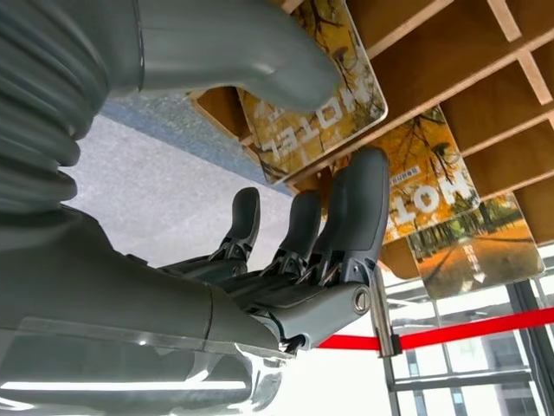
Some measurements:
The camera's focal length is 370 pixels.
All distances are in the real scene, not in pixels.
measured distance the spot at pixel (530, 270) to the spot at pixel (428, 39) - 10.9 centimetres
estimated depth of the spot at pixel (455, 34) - 12.3 centimetres
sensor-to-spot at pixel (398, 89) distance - 13.6 centimetres
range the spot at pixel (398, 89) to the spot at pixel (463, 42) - 2.6 centimetres
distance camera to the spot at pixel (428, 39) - 13.1 centimetres
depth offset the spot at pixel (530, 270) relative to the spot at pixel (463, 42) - 3.4 centimetres
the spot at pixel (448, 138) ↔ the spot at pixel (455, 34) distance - 3.7 centimetres
